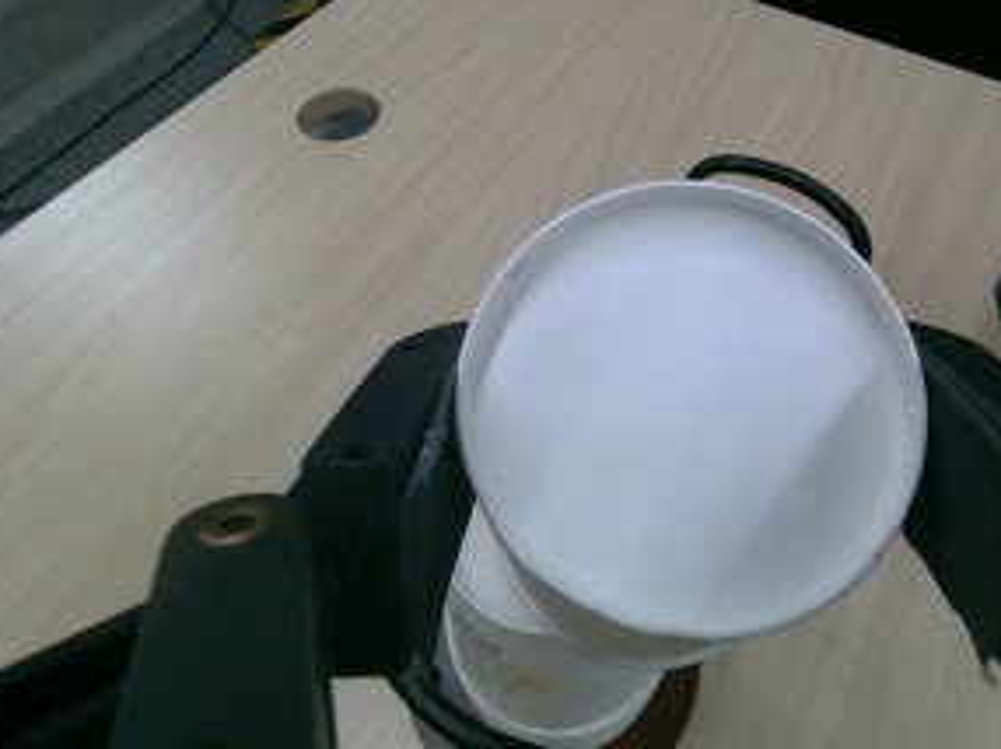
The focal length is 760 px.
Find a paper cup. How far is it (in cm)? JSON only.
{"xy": [691, 390], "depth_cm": 8.4}
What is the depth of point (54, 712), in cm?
6.1
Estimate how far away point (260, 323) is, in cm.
36.6
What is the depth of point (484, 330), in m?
0.08
